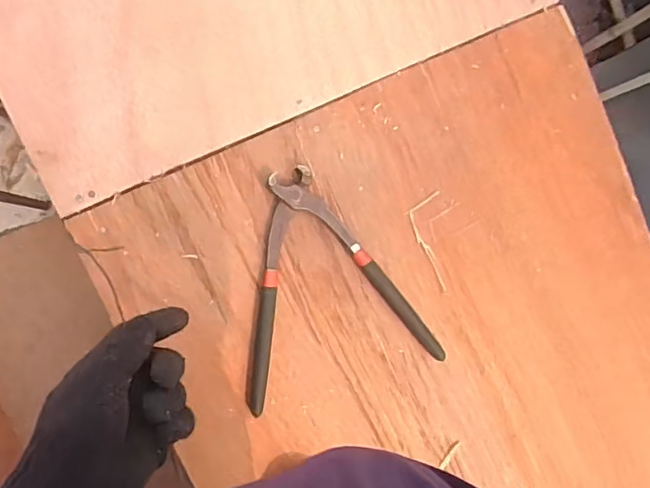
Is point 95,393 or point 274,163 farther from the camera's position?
point 274,163

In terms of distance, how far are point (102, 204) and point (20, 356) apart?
30.1 centimetres

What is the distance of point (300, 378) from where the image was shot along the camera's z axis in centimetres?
51.1

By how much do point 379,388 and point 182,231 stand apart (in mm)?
237

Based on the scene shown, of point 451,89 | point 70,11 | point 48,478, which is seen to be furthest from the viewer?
point 451,89

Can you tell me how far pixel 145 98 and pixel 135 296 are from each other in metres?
0.17

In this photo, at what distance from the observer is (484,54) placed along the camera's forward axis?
0.55 m

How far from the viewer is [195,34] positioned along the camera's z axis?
499 millimetres

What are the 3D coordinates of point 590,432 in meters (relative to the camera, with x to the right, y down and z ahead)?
(0.271, 0.193, 0.557)

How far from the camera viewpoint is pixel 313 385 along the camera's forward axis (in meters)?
0.51

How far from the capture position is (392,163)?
0.52 metres

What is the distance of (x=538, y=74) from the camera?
55.3cm

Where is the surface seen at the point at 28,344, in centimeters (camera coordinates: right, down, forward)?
(-36.1, 12.3, 66.2)

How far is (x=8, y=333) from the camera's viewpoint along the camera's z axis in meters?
0.66

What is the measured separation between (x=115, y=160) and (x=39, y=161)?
63 millimetres

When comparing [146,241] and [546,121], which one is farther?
[546,121]

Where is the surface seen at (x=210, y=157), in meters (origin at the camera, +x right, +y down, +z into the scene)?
(-0.102, -0.077, 0.498)

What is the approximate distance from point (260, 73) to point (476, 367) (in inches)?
13.59

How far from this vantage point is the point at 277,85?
1.675 ft

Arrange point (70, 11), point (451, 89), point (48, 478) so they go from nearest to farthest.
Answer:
1. point (48, 478)
2. point (70, 11)
3. point (451, 89)

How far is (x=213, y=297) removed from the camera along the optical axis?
1.634 feet

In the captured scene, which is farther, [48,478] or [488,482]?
[488,482]

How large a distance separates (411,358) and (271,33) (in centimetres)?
32.6
